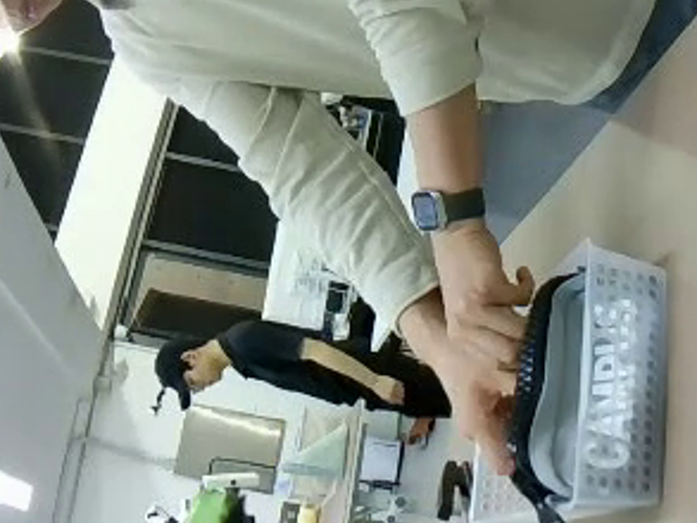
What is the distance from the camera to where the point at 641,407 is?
1.815 feet

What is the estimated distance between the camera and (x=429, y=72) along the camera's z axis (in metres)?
0.700

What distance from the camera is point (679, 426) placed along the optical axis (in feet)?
1.835

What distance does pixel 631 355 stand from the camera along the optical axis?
0.557 metres

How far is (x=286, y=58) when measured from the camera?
857 millimetres

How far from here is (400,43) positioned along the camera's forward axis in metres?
0.695

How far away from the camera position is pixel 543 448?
58.1 cm
